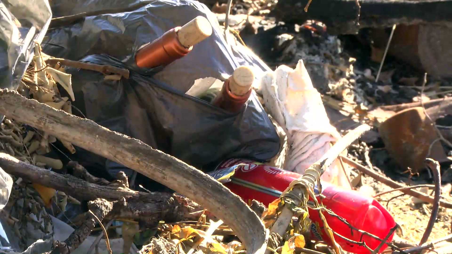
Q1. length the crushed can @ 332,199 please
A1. 166 mm

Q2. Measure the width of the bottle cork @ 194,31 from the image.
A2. 20 mm

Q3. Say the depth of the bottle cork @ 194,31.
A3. 628 mm

